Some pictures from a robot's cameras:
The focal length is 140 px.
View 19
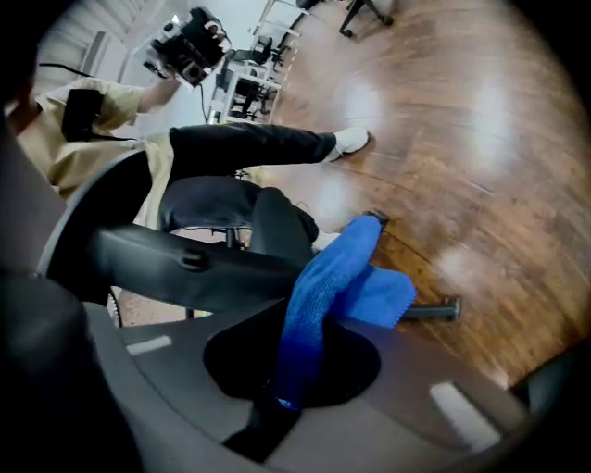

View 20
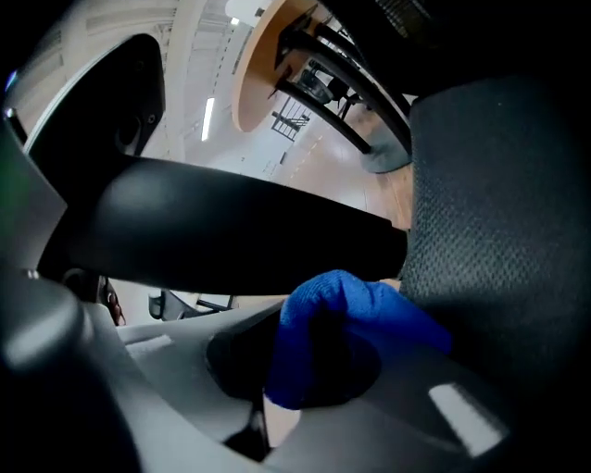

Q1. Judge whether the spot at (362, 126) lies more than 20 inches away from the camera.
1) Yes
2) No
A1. 1

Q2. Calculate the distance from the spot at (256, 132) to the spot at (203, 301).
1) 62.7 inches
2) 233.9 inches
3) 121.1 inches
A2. 2

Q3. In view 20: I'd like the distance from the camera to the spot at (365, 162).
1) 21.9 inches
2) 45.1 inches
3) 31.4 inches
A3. 3

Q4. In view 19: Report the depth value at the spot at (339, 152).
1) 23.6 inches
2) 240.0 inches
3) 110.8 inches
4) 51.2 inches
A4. 1

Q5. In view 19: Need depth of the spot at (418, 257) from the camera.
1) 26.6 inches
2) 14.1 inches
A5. 2

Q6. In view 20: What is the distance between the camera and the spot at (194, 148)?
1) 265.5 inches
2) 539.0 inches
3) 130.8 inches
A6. 3

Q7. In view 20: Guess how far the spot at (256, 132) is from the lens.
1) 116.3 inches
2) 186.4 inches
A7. 2

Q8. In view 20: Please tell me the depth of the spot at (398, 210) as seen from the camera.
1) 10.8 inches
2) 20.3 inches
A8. 2

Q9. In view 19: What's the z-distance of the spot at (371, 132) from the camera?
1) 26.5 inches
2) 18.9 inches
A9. 2

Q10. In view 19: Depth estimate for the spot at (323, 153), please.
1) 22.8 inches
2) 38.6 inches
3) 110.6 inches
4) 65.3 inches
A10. 1

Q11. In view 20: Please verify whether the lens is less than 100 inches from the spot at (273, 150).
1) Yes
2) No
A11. 2

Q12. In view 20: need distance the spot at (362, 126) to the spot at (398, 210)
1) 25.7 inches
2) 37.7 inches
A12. 2

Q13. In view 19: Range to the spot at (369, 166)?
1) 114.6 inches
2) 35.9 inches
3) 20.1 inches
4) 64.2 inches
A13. 3

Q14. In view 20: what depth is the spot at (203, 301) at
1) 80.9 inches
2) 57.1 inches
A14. 1

